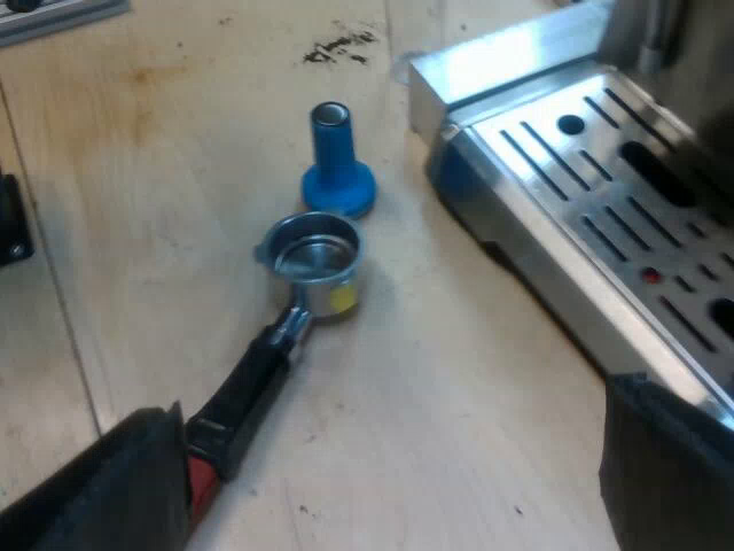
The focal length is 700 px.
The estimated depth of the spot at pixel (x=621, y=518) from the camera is 10.0 cm.
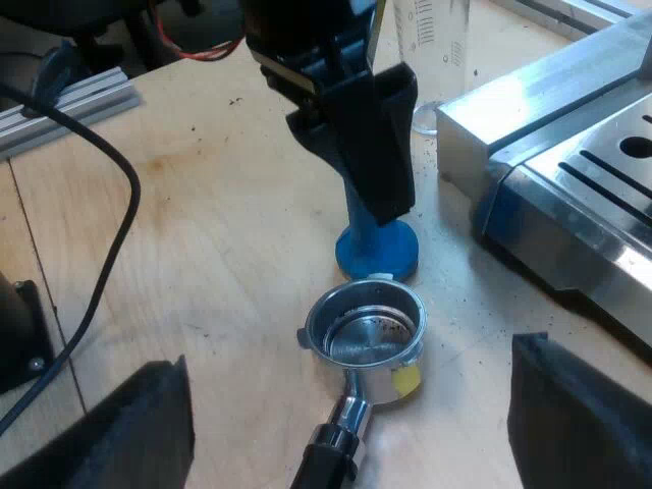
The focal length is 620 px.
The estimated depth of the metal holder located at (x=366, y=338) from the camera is 32.2 cm.
